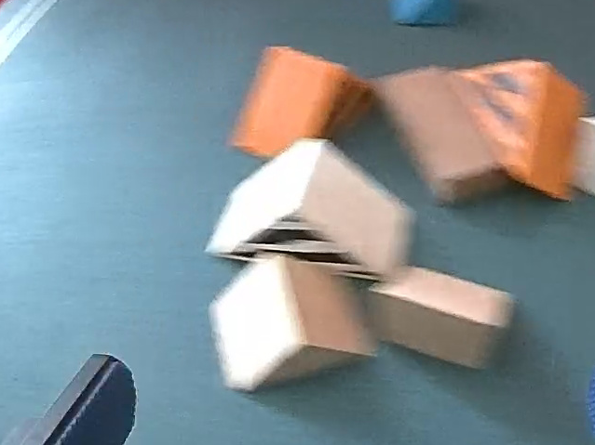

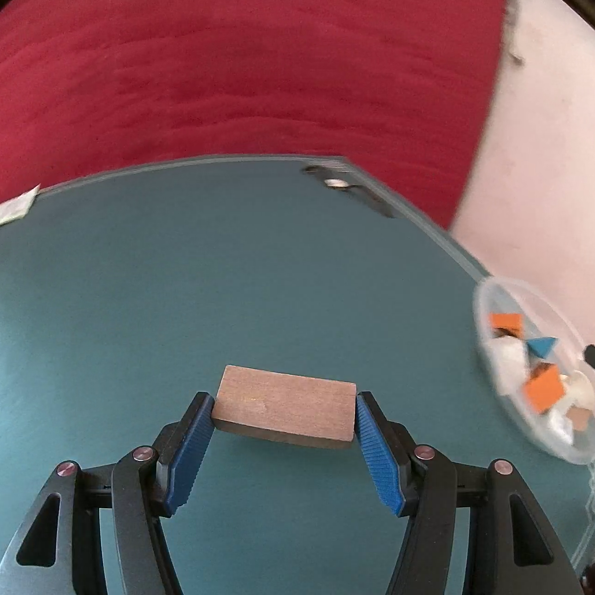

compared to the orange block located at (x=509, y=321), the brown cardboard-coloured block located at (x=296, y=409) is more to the left in this shot.
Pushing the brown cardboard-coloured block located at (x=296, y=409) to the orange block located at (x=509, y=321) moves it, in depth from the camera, farther
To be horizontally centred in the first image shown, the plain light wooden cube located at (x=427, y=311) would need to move left.
